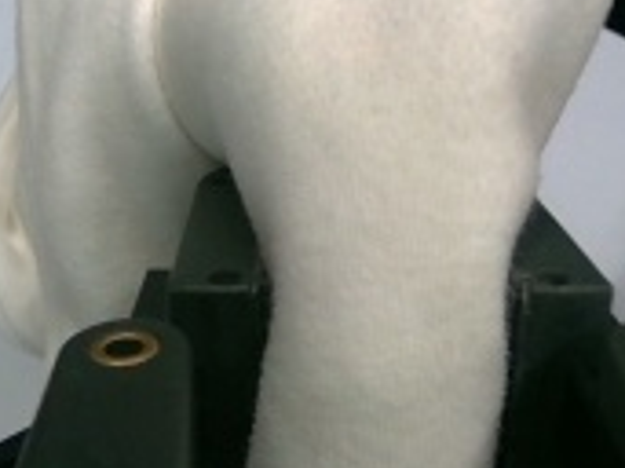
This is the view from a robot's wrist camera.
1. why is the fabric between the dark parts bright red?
it isn't red, the fabric is a creamy off-white.
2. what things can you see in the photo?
there's some soft pale fabric, dark gripper parts and a brass-coloured ring against a pale background.
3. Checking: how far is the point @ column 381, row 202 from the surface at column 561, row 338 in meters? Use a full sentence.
Going straight from the point @ column 381, row 202 to the surface at column 561, row 338 covers 0.023 metres.
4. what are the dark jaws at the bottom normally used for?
they're normally used for gripping and holding things.
